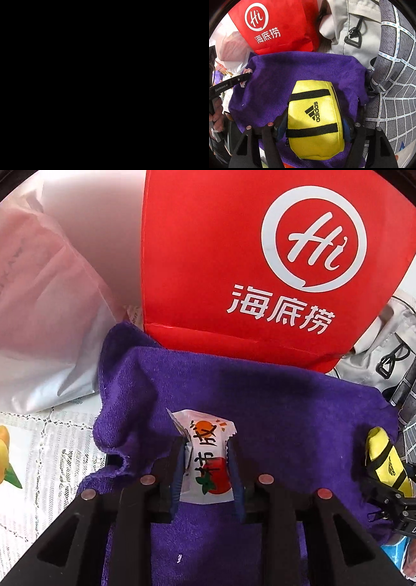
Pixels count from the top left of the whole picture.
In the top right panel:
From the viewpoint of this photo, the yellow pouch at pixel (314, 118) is 3.5 inches away.
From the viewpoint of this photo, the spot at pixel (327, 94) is 4.2 inches away.
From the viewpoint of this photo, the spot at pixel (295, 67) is 7.2 inches away.
